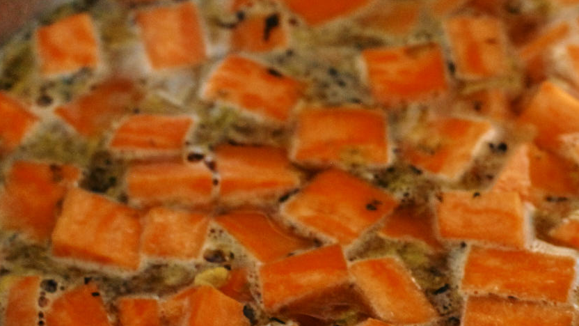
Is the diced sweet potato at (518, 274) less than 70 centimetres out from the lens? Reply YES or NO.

YES

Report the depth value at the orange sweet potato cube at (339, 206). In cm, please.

52.2 centimetres

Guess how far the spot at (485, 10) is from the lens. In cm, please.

58.5 centimetres

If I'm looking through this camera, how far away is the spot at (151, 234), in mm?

516 millimetres

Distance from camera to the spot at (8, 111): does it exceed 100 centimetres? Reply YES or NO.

NO

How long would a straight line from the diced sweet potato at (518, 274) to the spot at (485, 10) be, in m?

0.111 metres

